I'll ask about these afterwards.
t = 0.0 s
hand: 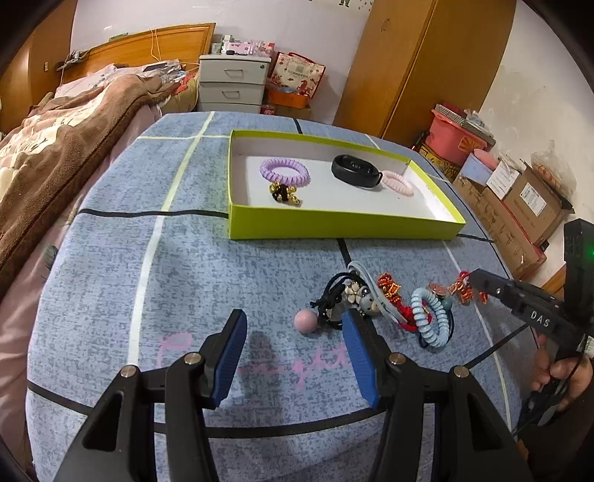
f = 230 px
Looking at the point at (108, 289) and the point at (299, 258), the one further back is the point at (299, 258).
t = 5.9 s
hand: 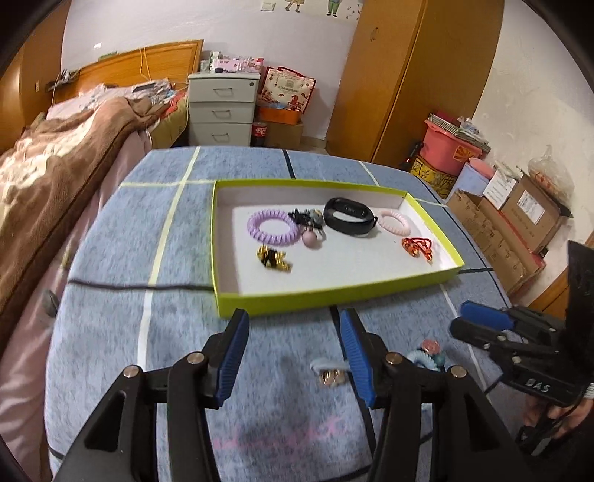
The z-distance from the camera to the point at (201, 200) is 0.253m.
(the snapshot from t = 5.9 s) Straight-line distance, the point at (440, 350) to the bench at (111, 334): 0.290m.
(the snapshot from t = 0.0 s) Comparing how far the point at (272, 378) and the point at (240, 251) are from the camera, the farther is the point at (240, 251).
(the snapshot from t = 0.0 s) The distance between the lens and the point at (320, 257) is 0.182m.
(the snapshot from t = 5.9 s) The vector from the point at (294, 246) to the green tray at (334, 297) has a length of 0.075m.
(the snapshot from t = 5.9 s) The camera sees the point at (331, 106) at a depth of 1.513m.
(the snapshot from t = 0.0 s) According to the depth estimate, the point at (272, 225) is 0.168m from the camera.
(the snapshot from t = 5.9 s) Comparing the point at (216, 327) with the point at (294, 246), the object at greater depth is the point at (294, 246).
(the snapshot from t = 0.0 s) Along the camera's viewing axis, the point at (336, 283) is 0.165m out.
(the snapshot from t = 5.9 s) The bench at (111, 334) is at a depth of 0.127m.
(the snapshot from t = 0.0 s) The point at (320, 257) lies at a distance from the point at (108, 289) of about 0.164m.
